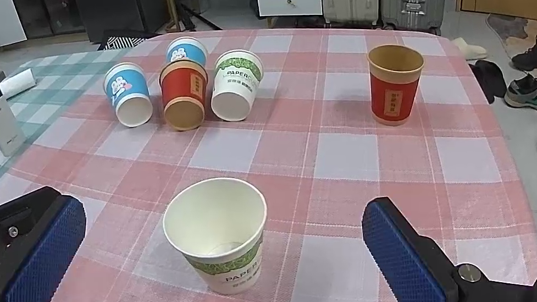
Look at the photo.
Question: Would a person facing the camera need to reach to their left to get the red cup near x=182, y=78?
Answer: no

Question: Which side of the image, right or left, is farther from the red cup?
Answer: right

